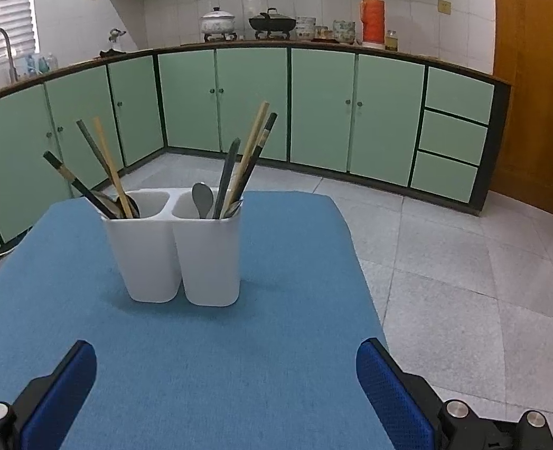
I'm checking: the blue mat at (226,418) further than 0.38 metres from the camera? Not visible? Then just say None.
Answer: no
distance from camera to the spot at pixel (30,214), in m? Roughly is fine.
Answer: 1.3 metres
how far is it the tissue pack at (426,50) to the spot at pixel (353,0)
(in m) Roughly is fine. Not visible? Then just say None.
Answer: None
